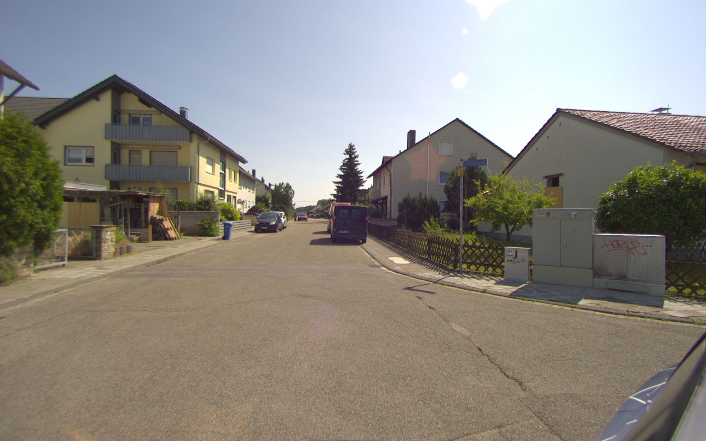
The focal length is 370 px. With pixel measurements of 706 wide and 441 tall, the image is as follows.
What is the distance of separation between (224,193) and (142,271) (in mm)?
27032

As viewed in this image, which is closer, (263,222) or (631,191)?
(631,191)

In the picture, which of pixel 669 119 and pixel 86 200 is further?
pixel 86 200

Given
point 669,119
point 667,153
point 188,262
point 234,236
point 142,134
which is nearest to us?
point 188,262

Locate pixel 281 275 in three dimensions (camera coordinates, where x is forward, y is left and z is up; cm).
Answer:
(857, 157, -134)

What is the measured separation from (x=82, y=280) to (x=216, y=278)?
2.86m

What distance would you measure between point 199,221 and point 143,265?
12612 millimetres

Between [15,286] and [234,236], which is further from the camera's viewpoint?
[234,236]

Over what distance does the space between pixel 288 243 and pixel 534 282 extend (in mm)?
11784

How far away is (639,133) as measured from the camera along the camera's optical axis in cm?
1240

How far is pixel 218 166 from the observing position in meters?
32.8

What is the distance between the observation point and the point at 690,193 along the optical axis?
893 cm

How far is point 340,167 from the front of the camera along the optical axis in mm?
64971

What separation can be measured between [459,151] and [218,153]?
22.0 m

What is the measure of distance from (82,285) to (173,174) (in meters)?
20.6

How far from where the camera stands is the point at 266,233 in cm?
2547

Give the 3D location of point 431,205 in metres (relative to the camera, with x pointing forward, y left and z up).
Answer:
(23.88, -5.48, 0.67)

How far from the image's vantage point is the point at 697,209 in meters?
8.80

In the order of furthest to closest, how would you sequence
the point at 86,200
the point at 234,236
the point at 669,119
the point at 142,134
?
the point at 142,134 > the point at 234,236 > the point at 86,200 > the point at 669,119

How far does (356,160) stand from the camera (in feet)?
213

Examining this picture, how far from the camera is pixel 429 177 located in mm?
33768

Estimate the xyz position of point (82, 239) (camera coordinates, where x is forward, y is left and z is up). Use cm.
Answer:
(1188, 863, -72)

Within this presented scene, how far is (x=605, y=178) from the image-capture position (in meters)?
13.9
